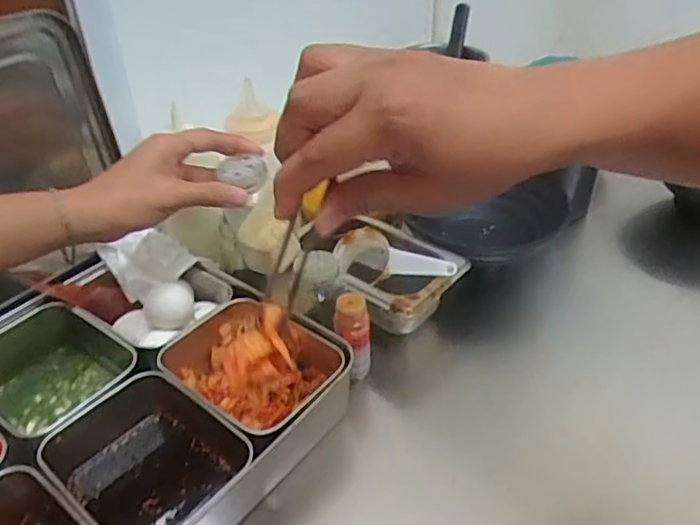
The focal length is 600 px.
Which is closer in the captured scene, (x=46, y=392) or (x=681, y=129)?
(x=681, y=129)

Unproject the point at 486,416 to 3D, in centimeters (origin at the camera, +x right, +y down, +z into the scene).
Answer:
(13.8, 15.5, 60.6)

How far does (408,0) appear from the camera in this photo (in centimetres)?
96.0

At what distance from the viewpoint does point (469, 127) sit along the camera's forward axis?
23.4 centimetres

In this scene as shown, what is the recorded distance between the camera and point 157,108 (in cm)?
66.5

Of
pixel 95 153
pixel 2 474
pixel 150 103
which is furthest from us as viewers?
pixel 150 103

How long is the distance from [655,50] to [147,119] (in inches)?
21.33

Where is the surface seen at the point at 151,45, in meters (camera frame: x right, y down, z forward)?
(-0.188, -0.206, 0.567)

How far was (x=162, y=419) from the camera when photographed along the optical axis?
49.2 centimetres

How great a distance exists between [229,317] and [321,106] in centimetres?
33.4

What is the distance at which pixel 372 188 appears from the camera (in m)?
0.25

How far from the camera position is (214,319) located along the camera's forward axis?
0.54 m

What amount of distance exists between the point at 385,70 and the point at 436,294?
1.099 feet

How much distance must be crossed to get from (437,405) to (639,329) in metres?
0.24

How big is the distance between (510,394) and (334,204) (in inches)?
16.48

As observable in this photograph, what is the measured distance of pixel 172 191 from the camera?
44.2cm

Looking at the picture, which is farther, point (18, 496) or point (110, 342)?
point (110, 342)

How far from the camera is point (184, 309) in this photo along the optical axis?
0.54 metres

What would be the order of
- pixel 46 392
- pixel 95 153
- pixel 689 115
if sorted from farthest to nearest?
pixel 95 153
pixel 46 392
pixel 689 115

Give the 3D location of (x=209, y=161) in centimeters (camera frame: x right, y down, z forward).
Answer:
(-11.9, -8.6, 51.1)

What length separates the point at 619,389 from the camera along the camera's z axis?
1.998ft

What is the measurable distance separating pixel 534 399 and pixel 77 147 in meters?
0.52

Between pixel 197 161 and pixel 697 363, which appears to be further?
pixel 697 363
